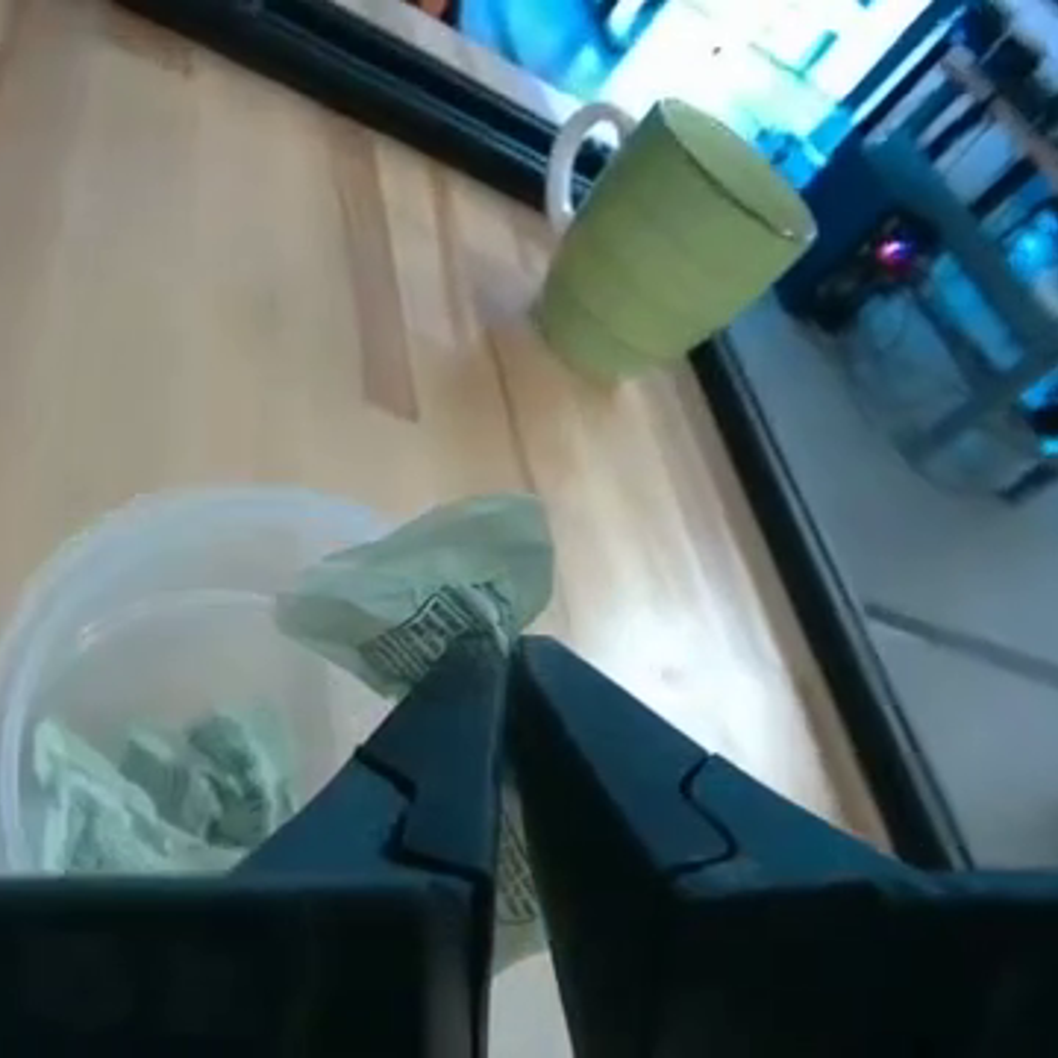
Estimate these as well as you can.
The span of the cup at [686, 233] from edge to edge is 12 centimetres.
Going straight from the small pale green-and-white paper packet at [451, 583] to the cup at [686, 233] covers 29 centimetres.
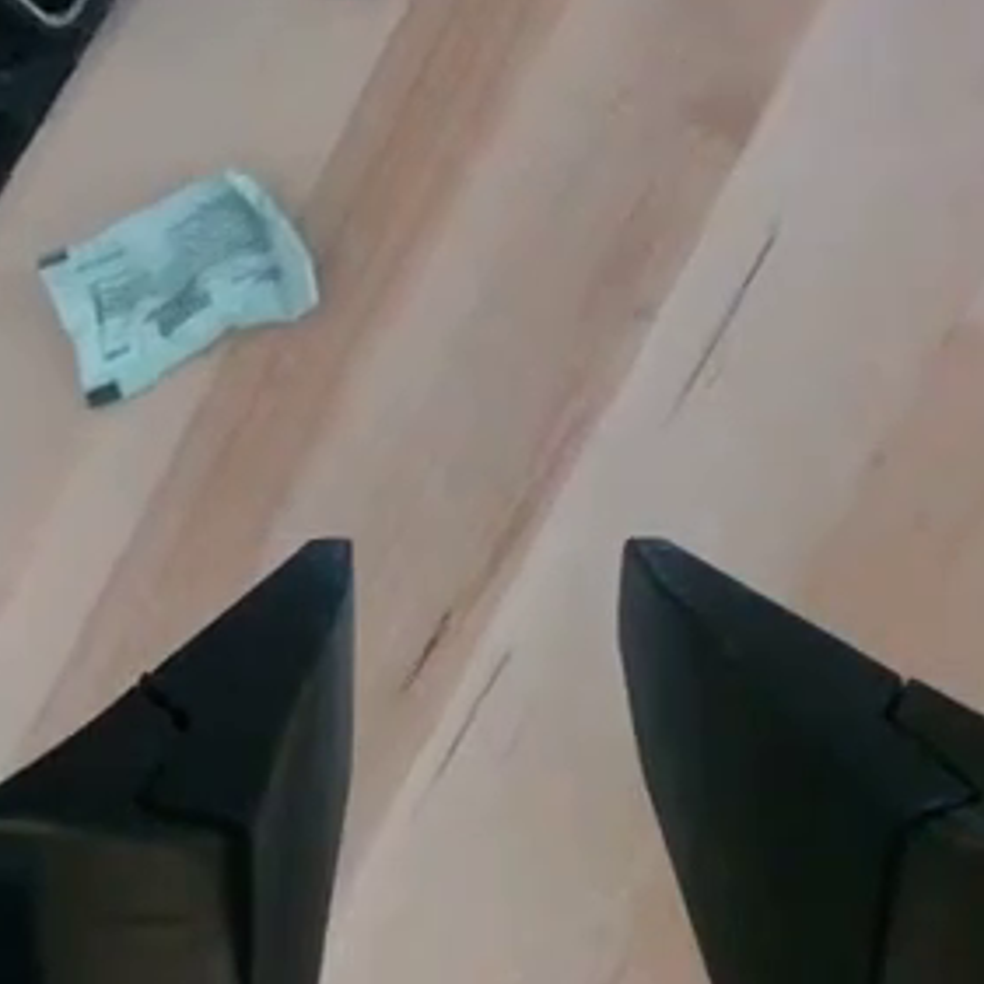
The span of the pale green packet at [194, 271] from edge to edge is 3 centimetres.
